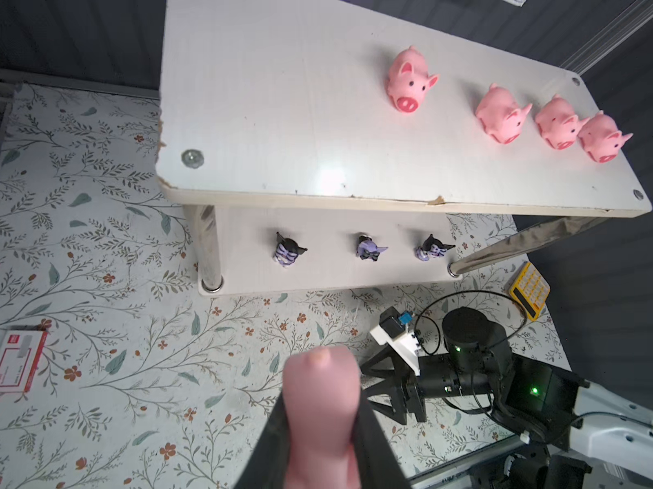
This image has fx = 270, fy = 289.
Estimate depth: the point at 440,92. Give it in millimeters. Answer in JSON.

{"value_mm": 262}

hey which is further back, the point at 53,469 or the point at 463,456
Answer in JSON.

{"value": "point at 463,456"}

How far back from the lens is the point at 576,27? Give it in millimeters. Answer in JSON.

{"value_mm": 601}

